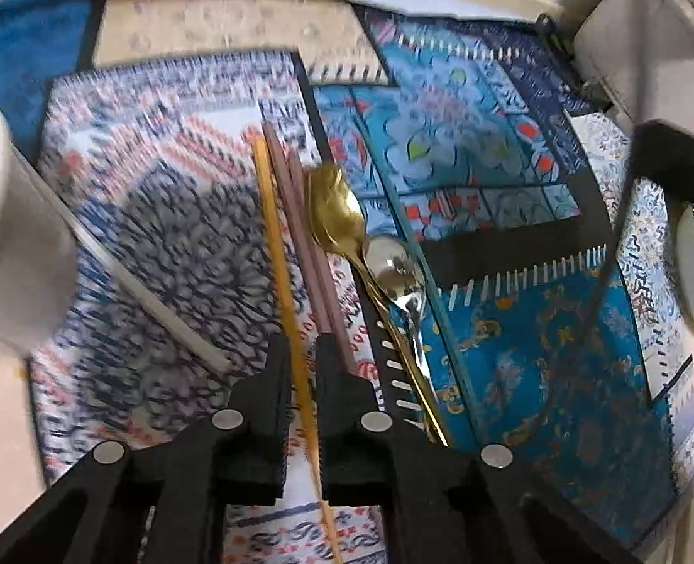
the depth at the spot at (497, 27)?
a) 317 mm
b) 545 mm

a

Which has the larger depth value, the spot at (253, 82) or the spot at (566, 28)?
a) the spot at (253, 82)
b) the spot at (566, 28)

b

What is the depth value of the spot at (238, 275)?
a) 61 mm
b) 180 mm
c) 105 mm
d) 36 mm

b

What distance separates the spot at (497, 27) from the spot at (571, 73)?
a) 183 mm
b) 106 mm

b

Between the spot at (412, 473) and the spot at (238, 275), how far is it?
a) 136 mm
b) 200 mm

a

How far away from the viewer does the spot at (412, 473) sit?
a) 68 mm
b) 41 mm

a

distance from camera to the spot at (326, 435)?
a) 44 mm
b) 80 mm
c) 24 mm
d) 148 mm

b

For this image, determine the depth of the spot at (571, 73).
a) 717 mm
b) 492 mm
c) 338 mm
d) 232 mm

c

